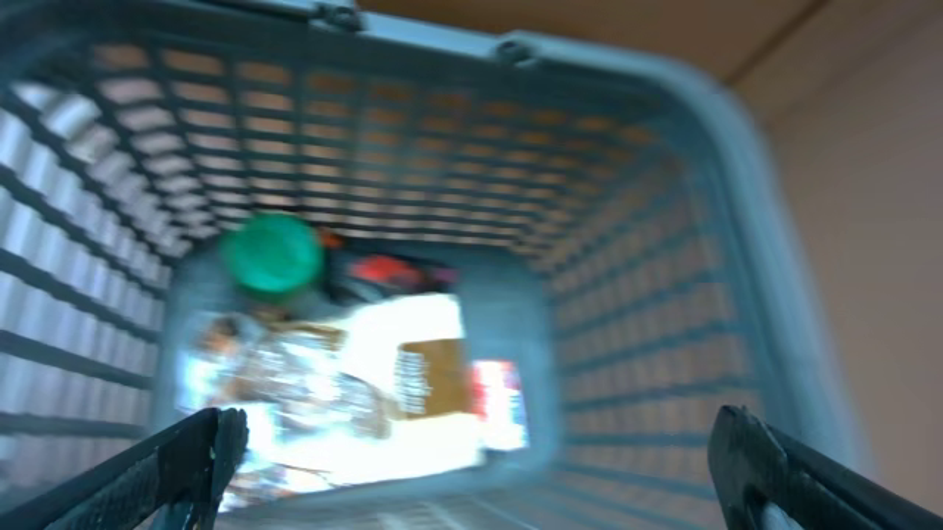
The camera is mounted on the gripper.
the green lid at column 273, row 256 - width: 7 centimeters
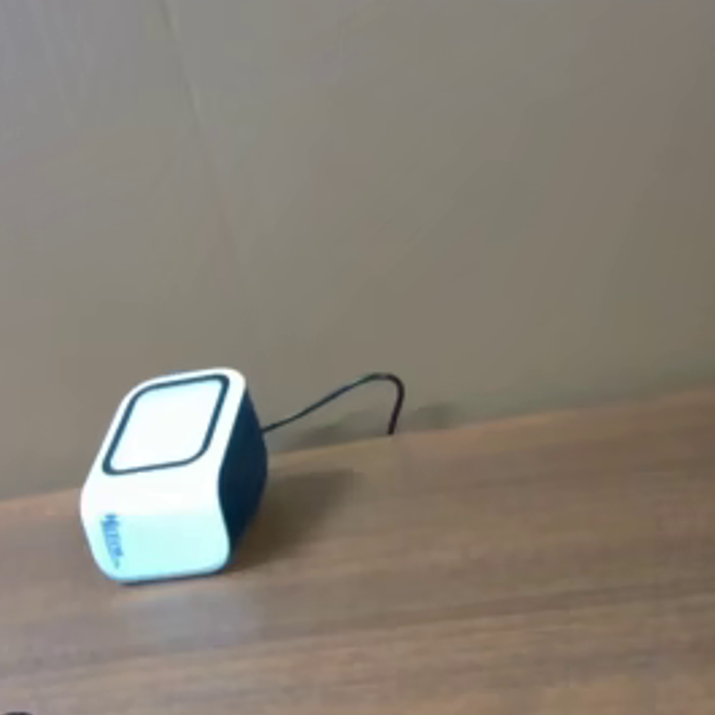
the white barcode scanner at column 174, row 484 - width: 11 centimeters
